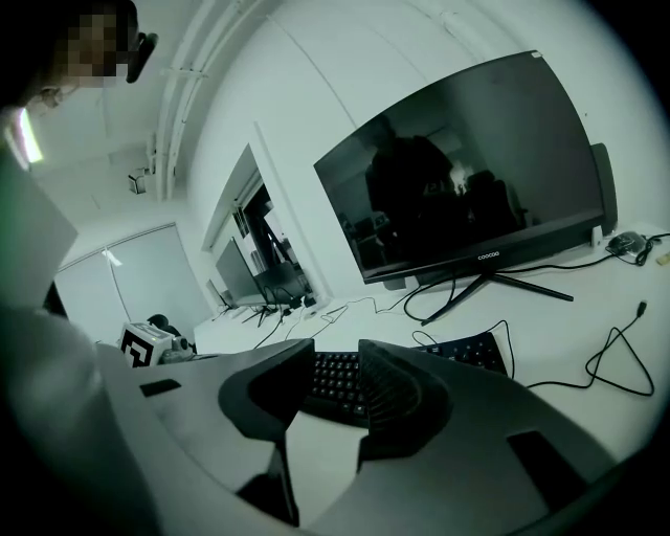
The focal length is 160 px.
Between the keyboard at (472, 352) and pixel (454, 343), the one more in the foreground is the keyboard at (472, 352).
